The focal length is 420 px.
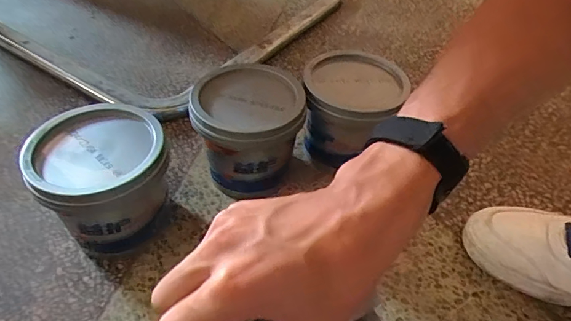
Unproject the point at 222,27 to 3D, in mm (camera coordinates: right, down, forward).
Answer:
(-119, -251, 787)

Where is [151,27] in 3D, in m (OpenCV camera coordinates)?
(-0.256, -0.253, 0.796)

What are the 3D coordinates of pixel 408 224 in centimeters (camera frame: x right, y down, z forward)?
(6.9, 3.6, 23.5)

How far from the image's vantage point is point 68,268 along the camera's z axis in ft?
1.387

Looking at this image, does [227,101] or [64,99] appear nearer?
[227,101]

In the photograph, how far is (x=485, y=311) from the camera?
411 mm

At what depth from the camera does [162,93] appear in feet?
2.075

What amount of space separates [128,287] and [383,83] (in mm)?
354

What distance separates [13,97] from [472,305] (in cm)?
65.9

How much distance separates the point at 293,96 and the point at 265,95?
0.030m

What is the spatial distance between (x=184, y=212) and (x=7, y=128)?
0.296m

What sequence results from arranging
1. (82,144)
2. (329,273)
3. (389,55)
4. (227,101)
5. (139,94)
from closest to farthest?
1. (329,273)
2. (82,144)
3. (227,101)
4. (139,94)
5. (389,55)

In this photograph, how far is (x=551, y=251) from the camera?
39.9 cm

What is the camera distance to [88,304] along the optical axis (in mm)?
397

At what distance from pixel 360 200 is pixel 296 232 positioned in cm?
4.1

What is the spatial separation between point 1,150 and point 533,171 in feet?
2.294

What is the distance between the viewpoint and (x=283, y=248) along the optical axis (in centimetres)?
21.7

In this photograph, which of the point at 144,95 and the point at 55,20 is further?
the point at 55,20

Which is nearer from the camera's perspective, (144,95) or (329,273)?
(329,273)

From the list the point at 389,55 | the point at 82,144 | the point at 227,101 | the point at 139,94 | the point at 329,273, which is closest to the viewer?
the point at 329,273

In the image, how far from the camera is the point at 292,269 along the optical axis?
0.697 ft

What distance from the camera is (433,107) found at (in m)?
0.262

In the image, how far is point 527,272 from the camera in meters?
0.412
